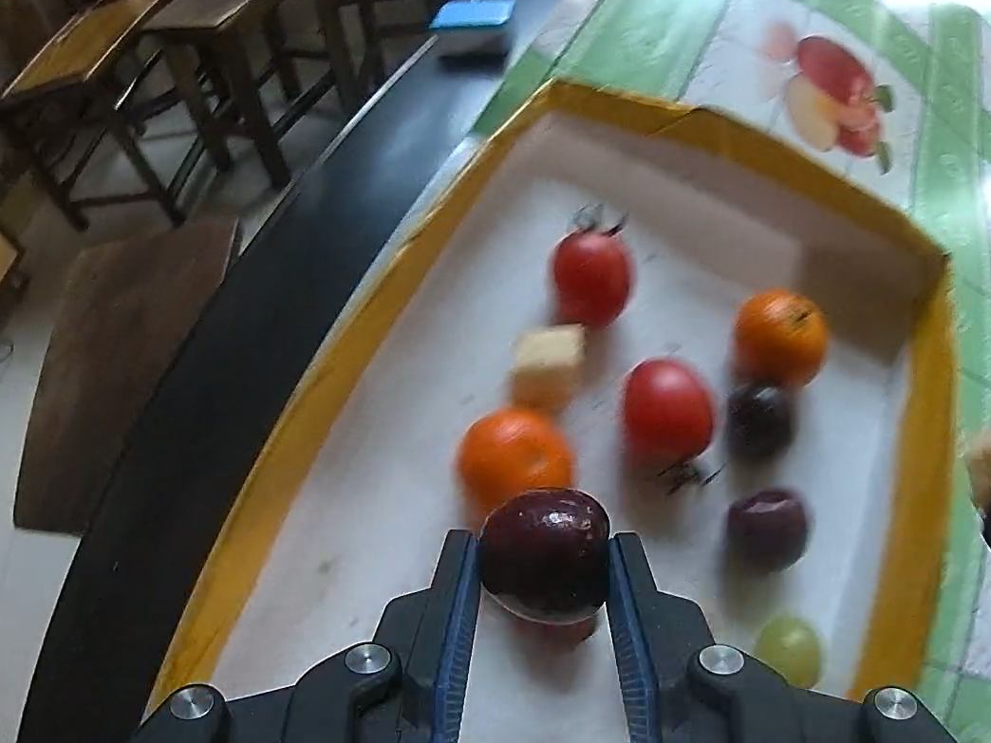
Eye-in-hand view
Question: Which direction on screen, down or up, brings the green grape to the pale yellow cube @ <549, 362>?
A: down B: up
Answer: B

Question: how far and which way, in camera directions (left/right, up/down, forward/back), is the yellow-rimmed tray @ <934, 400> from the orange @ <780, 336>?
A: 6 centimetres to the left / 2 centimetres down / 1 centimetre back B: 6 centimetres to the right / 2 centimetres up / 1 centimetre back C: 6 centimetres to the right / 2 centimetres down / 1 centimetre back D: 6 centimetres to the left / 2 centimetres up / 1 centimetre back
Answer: C

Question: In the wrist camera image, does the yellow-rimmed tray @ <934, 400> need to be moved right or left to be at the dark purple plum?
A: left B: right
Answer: A

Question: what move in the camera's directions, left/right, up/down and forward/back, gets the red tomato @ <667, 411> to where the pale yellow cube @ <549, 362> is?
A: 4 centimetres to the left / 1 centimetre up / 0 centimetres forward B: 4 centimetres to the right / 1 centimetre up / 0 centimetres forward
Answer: A

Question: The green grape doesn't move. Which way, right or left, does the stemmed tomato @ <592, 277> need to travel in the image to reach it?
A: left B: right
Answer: B

